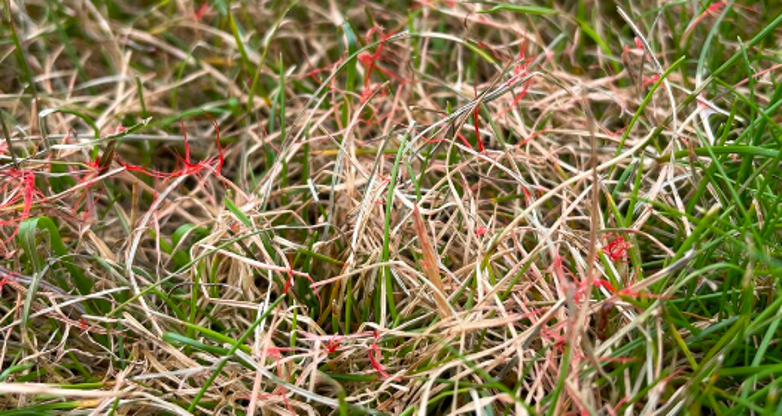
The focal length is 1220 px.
Question: Width across the dry brown grass blade seen at (431, 266), please. Use mm.
Answer: 3mm.

Question: At what distance from the camera does the red thread on grass blade seen at (186, 160) appear? Use mm.
Answer: 284mm.

Question: The dry brown grass blade seen at (431, 266) is how far from the camera? Use mm.
Answer: 245mm.

